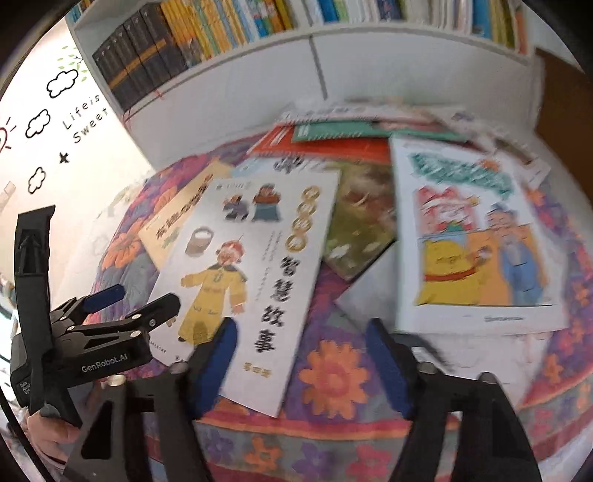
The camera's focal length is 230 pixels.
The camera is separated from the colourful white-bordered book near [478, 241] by 0.138 meters.
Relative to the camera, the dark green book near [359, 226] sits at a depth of 0.182 meters.
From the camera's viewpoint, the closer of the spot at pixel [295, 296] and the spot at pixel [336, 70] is the spot at pixel [295, 296].
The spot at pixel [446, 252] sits 0.142 meters from the camera.
